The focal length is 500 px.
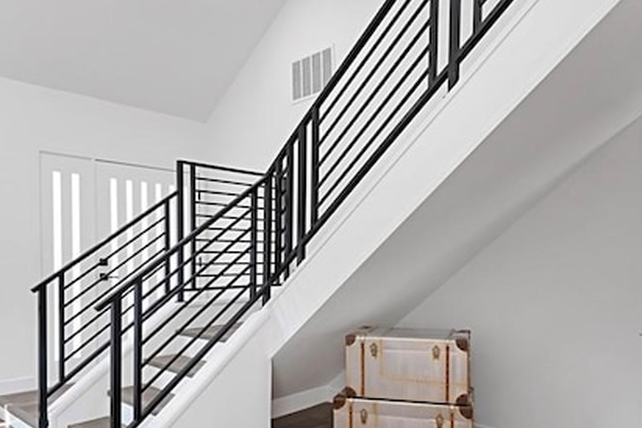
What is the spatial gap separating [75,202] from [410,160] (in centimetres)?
354

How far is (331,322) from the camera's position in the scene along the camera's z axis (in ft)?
9.72

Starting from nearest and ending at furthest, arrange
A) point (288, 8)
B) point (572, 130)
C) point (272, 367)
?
point (572, 130) < point (272, 367) < point (288, 8)

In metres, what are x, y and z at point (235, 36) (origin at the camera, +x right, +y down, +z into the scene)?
(-0.82, -1.72, 5.18)

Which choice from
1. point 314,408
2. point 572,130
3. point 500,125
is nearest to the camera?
point 500,125

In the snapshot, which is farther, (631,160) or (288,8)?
(288,8)

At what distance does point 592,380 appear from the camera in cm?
282

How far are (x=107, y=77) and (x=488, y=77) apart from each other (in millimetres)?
3852

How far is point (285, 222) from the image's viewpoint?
3068 mm

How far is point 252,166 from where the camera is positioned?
5271 mm

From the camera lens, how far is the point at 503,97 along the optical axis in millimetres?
2007

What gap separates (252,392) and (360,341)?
2.30ft

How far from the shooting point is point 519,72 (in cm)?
197

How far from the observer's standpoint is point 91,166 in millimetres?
4839

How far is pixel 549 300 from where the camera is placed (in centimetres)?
306

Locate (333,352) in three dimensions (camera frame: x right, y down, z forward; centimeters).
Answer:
(10, 101, 357)

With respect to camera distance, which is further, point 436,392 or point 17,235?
point 17,235

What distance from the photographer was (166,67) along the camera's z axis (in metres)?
5.07

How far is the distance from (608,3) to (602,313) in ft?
6.05

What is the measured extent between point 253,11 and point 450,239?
333 cm

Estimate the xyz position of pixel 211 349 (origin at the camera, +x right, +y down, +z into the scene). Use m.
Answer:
(-0.63, 0.79, 2.92)

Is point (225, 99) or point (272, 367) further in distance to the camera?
point (225, 99)

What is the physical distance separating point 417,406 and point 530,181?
1.44 m
